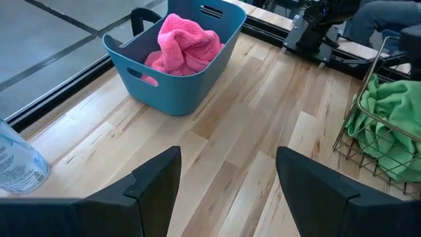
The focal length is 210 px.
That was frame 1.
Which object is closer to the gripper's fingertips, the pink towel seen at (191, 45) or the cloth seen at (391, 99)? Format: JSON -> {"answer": "pink towel"}
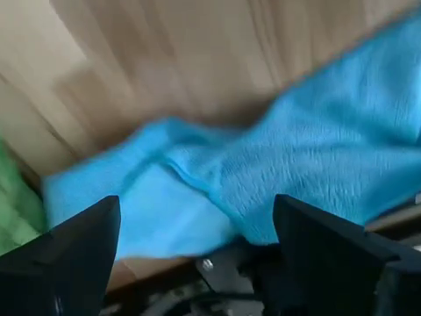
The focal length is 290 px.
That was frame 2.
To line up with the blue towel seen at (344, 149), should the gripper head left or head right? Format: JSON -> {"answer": "right"}
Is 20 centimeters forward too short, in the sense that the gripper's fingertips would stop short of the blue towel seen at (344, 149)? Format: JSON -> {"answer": false}
